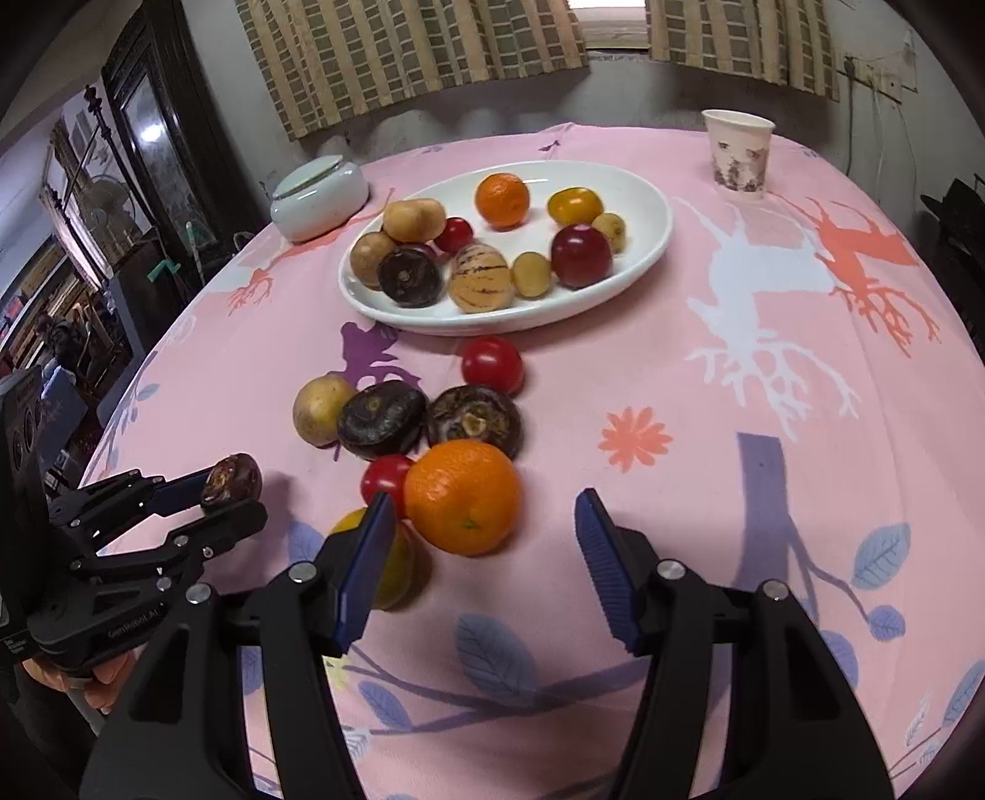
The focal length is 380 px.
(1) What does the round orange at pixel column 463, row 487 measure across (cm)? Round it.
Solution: 4 cm
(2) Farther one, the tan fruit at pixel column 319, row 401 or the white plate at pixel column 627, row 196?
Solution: the white plate
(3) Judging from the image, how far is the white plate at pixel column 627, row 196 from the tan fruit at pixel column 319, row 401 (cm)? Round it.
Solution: 28 cm
